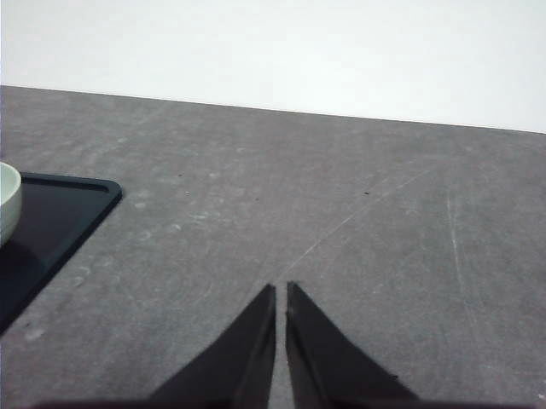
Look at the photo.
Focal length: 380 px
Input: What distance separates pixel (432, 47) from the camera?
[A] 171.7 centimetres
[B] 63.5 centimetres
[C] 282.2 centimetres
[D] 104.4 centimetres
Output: B
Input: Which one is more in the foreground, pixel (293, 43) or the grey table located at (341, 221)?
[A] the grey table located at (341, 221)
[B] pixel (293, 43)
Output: A
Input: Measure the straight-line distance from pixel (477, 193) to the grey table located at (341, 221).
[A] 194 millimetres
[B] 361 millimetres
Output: A
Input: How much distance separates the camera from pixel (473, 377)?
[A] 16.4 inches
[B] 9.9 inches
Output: B
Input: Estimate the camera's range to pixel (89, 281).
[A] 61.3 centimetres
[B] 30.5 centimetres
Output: B
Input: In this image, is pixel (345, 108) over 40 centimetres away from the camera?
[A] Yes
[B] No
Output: A
